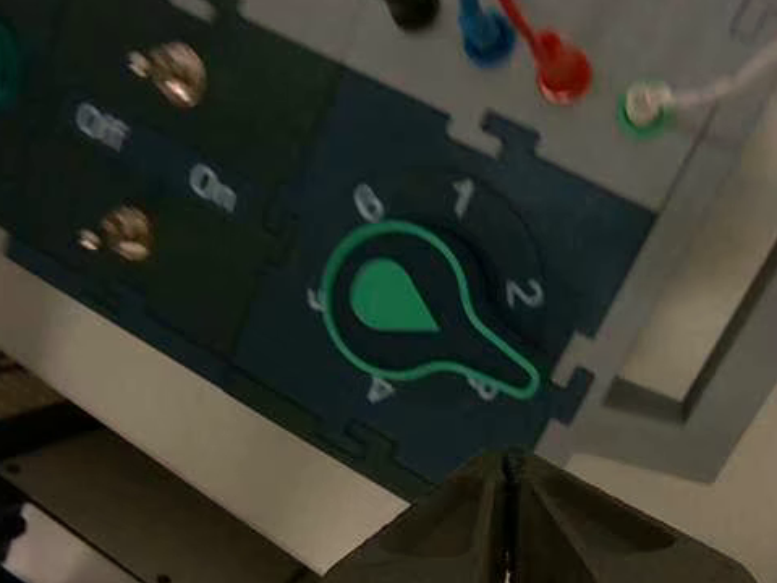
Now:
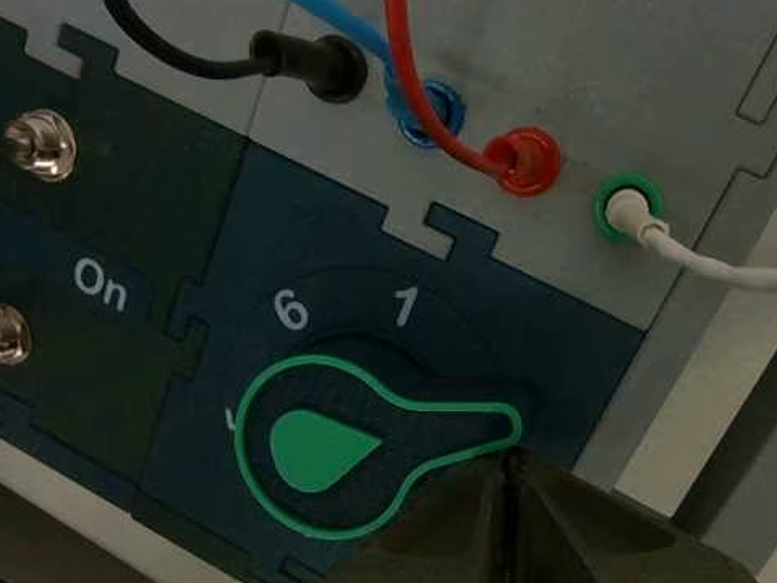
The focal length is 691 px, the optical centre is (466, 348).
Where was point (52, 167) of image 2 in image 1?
[184, 95]
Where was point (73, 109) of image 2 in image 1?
[204, 47]
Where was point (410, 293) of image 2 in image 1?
[466, 187]
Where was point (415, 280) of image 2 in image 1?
[471, 176]
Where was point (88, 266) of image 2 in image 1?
[204, 173]
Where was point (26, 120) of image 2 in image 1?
[168, 51]
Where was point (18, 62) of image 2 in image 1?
[161, 9]
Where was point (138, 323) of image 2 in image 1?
[242, 220]
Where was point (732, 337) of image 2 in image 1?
[742, 270]
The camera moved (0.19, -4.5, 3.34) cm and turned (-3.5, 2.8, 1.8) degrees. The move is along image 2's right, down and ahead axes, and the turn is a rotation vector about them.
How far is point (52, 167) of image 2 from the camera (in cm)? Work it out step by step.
Match in image 1: (184, 95)
Lens distortion: small
Corrected for the turn = (184, 95) rotated by (3.5, -2.8, -1.8) degrees = (127, 50)
Parallax in y = 50 − 167 = -117 px
Pixels from centre = 50 − 348 = -298 px
Depth = (focal length × move down − pixels from centre × move ahead) / parallax = (691 × (-4.5) − (-298) × 3.34) / (-117) = (-3109.5 − (-995.32)) / (-117) = -2114.18 / (-117) = 18.1 cm
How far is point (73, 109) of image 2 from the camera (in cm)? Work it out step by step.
Match in image 1: (204, 47)
Lens distortion: small
Corrected for the turn = (204, 47) rotated by (3.5, -2.8, -1.8) degrees = (146, -2)
Parallax in y = -2 − 109 = -111 px
Pixels from centre = -2 − 348 = -350 px
Depth = (focal length × move down − pixels from centre × move ahead) / parallax = (691 × (-4.5) − (-350) × 3.34) / (-111) = (-3109.5 − (-1169)) / (-111) = -1940.5 / (-111) = 17.5 cm
